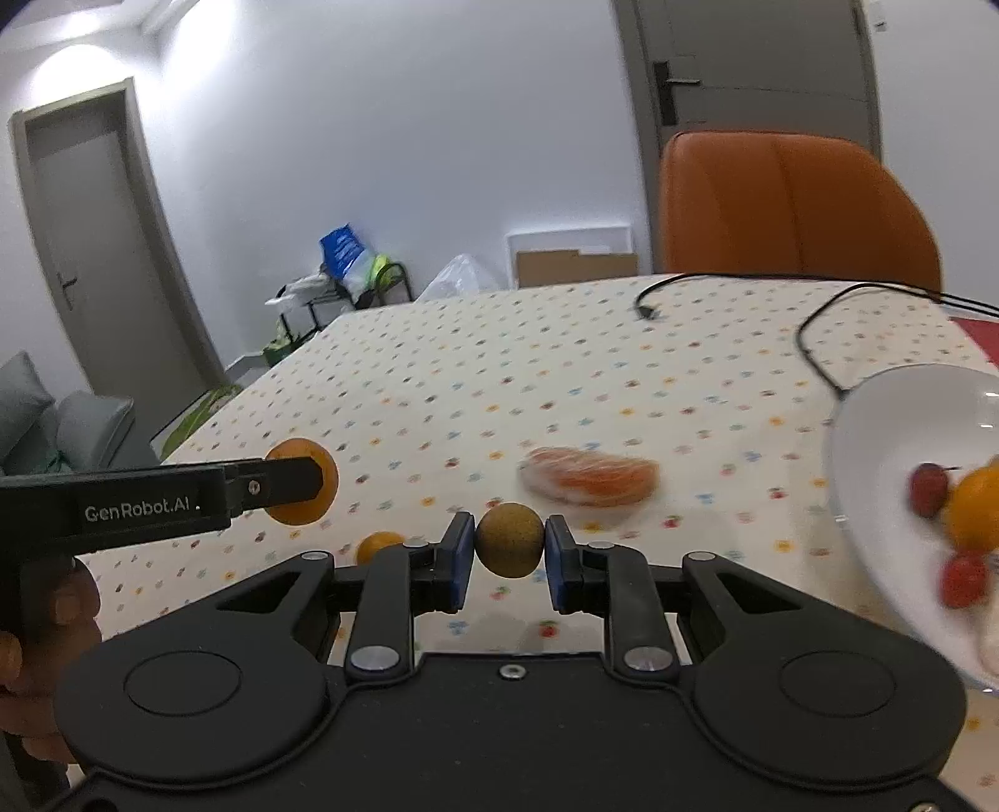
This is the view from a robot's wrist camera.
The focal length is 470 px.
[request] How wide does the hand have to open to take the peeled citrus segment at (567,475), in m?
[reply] 0.026
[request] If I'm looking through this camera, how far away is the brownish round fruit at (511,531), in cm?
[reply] 12.2
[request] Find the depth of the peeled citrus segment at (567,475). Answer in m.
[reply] 0.215
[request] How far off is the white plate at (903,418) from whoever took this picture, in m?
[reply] 0.182
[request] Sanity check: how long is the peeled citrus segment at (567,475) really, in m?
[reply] 0.067
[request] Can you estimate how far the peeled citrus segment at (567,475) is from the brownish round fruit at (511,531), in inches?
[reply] 3.8
